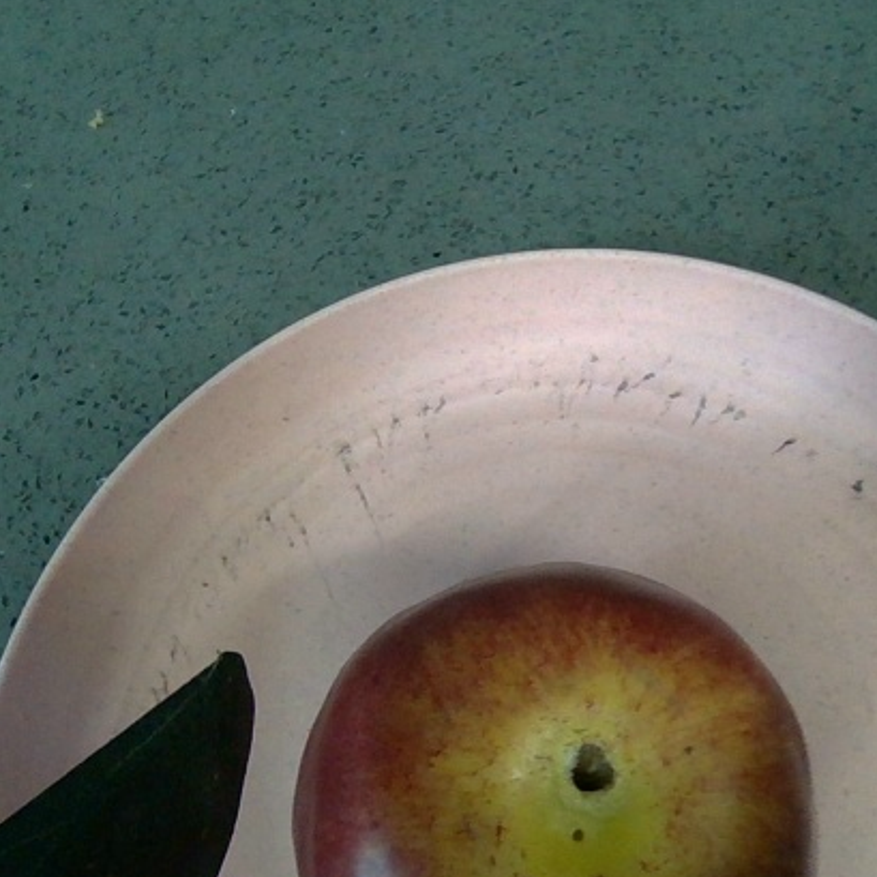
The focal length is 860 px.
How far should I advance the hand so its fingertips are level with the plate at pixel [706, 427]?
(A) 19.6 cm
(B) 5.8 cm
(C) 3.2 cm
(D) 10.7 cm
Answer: (D) 10.7 cm
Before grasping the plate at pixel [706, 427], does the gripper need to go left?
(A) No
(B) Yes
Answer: (A) No
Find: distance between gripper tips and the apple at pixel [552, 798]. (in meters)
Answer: 0.014 m
